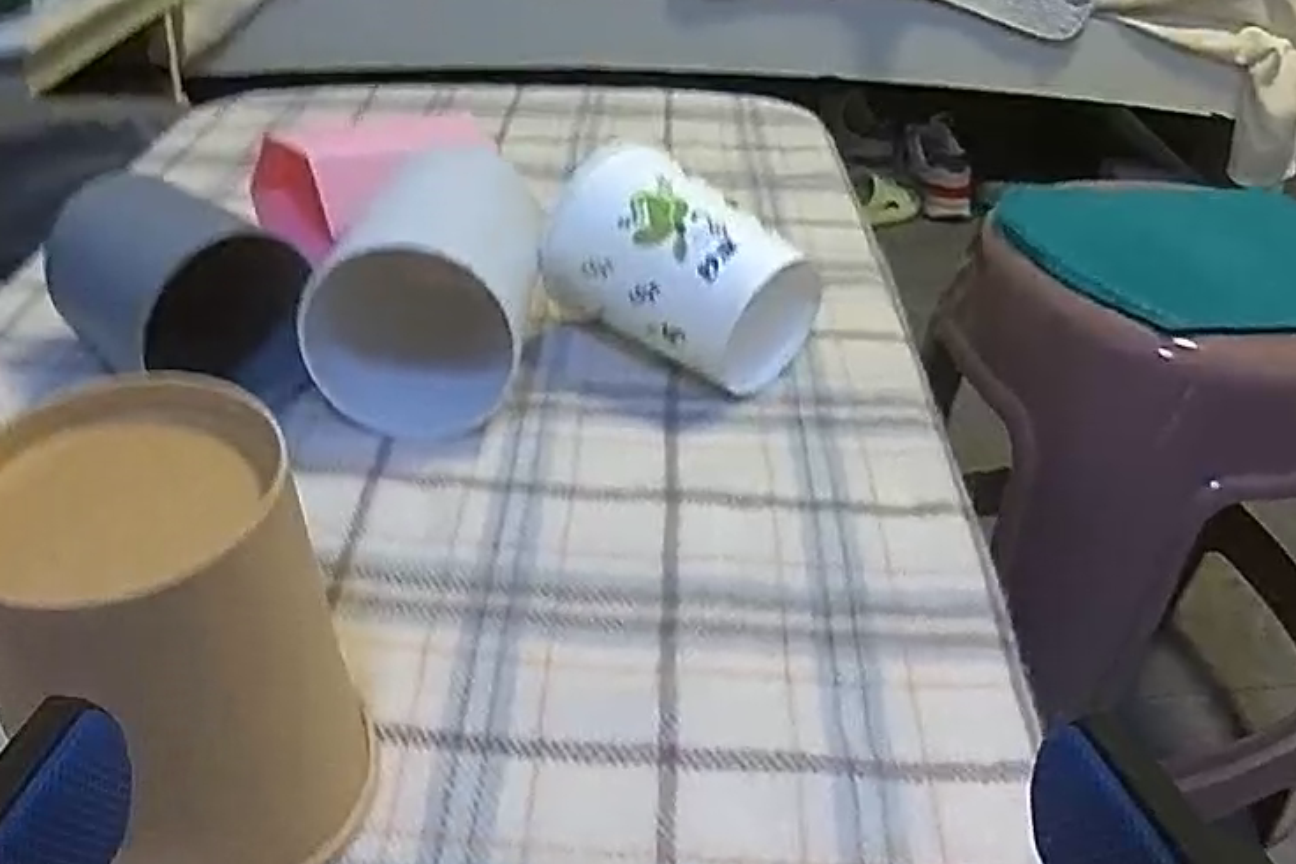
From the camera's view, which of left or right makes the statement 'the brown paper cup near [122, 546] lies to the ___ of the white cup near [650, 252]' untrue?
right

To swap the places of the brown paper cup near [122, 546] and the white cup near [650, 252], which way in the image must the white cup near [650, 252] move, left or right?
left

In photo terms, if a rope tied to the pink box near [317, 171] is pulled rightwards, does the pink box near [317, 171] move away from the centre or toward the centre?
toward the centre

